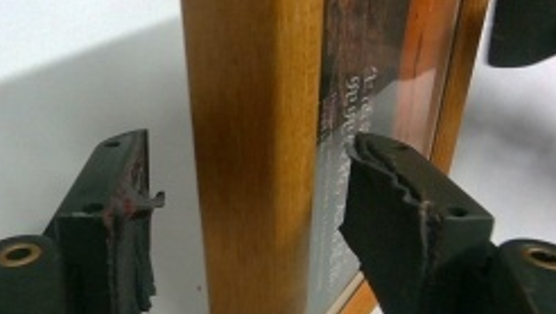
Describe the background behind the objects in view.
The background is a plain, pale white or grey surface with soft shadows on it.
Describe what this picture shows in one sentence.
Two worn, dark gripper fingers are positioned on either side of the edge of a wooden frame that has a clear, glass-like panel with writing on it.
I'm trying to figure out how much farther back the point at (55, 197) is than the point at (317, 249). Any idea? Roughly is fine.
58 mm
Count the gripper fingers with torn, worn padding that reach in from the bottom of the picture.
There are two of them.
